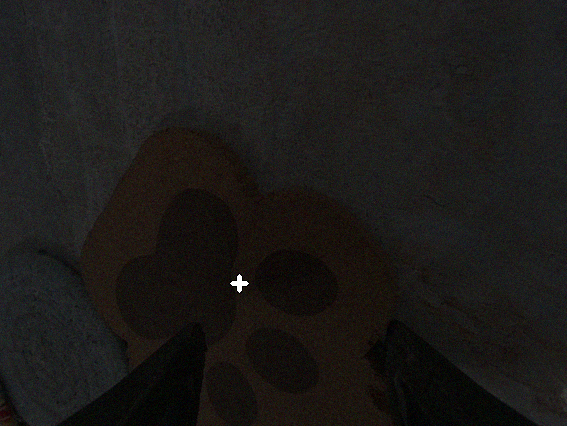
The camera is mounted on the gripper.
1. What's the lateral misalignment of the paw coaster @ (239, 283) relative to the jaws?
Left: 1.7 centimetres
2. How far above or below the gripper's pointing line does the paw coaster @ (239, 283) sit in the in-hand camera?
Up: 0.7 centimetres
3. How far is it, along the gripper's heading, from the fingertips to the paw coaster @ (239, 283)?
1.6 centimetres
